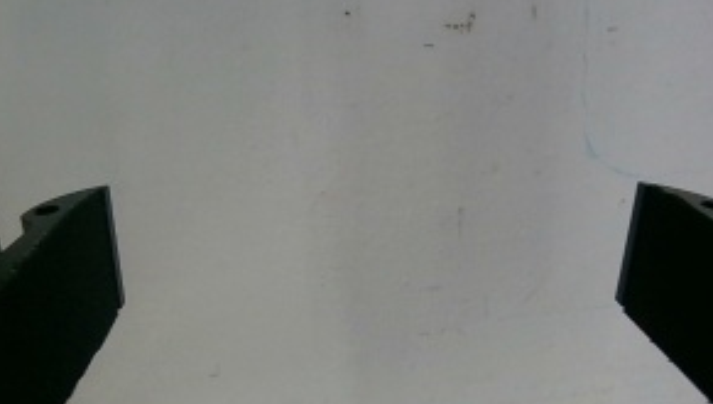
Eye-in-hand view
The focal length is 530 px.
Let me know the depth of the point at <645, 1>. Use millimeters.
256 millimeters
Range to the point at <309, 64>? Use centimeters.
24.8 centimeters
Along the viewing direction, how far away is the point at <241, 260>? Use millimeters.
274 millimeters
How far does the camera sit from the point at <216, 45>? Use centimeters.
24.1 centimeters
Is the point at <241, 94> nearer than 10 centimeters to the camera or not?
No
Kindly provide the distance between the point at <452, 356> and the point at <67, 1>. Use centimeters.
26.6 centimeters
